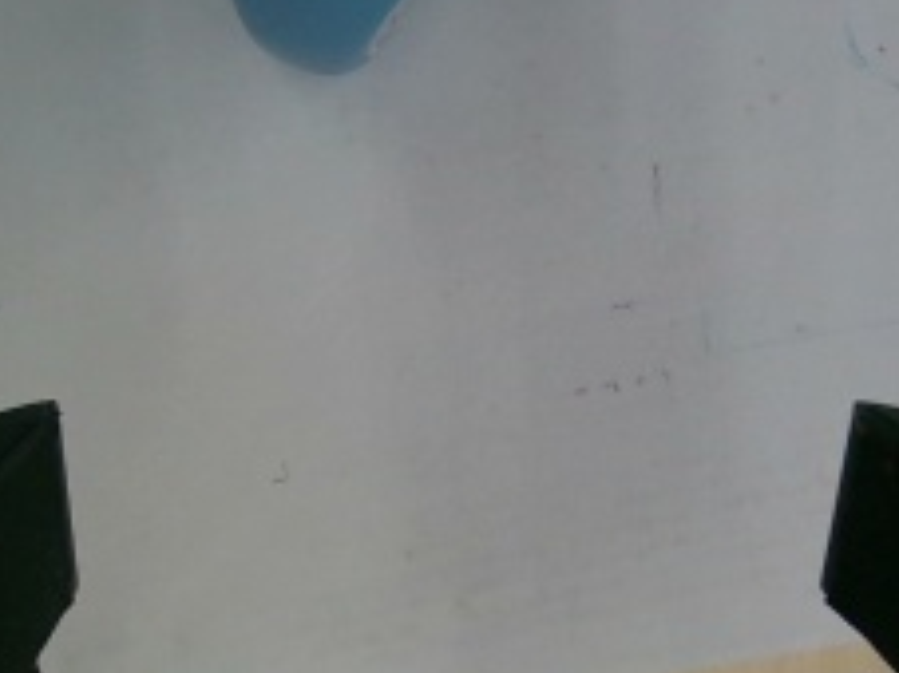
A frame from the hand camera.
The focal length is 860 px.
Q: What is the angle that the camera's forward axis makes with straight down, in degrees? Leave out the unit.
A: 14
